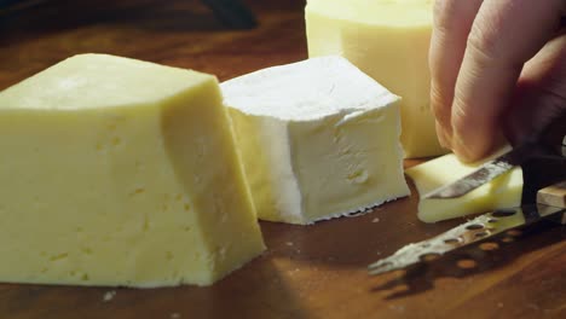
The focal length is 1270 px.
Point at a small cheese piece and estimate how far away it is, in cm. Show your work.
Location: (317, 139)
Edges: (223, 88), (406, 190)
Apparent span = √((406 − 223)² + (190 − 88)²) = 210 px
Physical span ≈ 7.4 cm
Distance from the camera = focal length × physical span ÷ apparent span = 1270 × 7.4 ÷ 210 = 44.8 cm
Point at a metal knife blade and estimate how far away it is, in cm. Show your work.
Location: (484, 173)
Edges: (422, 198), (533, 148)
Apparent span = √((533 − 422)² + (198 − 148)²) = 122 px
Physical span ≈ 4.2 cm
Distance from the camera = focal length × physical span ÷ apparent span = 1270 × 4.2 ÷ 122 = 43.7 cm
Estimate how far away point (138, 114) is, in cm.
39.9
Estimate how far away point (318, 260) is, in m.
0.42
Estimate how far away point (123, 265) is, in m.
0.42
